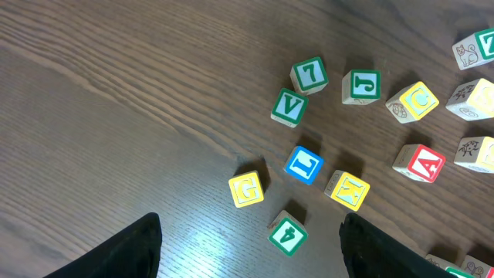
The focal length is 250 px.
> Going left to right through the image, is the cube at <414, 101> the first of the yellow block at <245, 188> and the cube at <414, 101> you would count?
no
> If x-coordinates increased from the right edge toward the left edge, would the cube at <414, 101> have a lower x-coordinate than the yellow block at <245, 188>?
yes
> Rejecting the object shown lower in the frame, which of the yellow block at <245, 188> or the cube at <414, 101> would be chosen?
the cube
